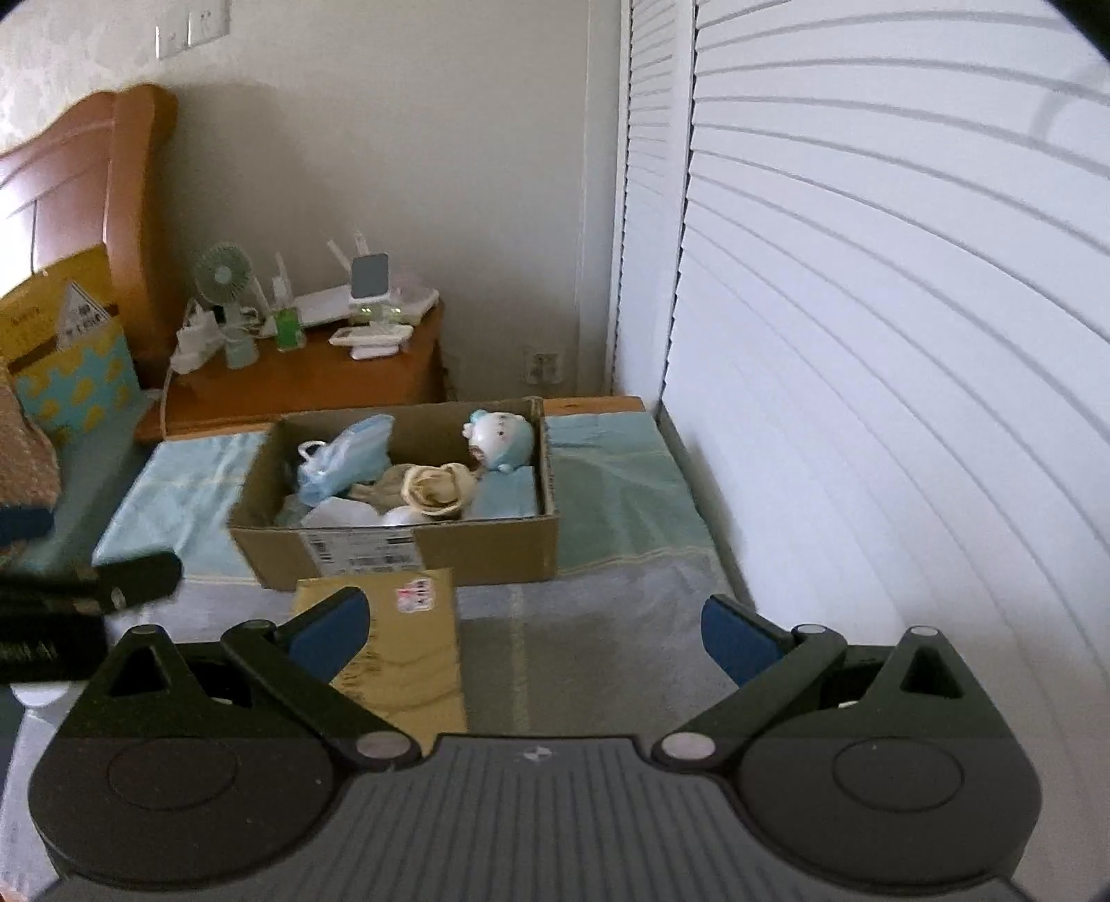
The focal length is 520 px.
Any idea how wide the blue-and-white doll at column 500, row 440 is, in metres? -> Looks like 0.052 metres.
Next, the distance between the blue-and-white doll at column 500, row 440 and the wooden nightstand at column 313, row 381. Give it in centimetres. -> It's about 46.2 centimetres.
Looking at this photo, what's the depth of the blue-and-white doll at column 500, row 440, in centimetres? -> Maybe 38.2 centimetres.
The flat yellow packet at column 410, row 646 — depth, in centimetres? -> Approximately 25.1 centimetres.
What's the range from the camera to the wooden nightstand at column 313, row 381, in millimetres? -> It's roughly 709 millimetres from the lens.
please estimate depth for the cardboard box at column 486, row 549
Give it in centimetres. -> Roughly 32.6 centimetres from the viewpoint.
